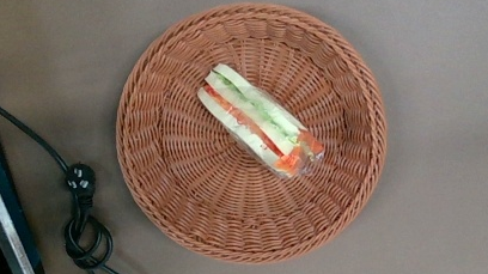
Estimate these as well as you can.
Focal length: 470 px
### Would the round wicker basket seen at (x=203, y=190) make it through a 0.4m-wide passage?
yes

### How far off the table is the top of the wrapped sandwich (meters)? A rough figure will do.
0.13

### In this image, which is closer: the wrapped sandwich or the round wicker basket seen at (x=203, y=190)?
wrapped sandwich

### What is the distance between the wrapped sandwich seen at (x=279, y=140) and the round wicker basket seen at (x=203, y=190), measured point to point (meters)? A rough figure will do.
0.17

